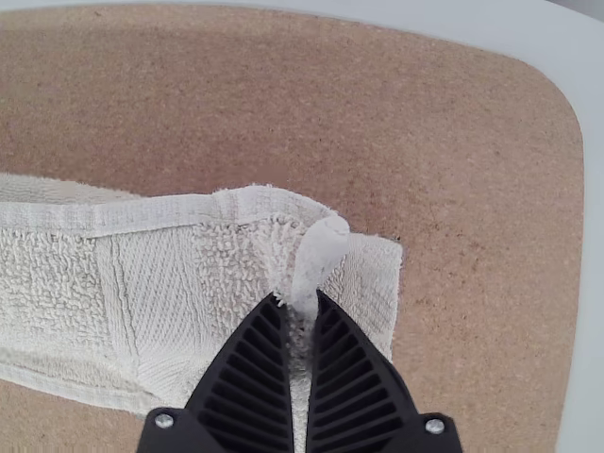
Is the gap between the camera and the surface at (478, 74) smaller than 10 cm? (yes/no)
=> No.
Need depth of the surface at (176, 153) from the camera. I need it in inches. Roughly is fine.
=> Its depth is about 9 in.
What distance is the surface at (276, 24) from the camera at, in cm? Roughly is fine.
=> About 24 cm from the camera.
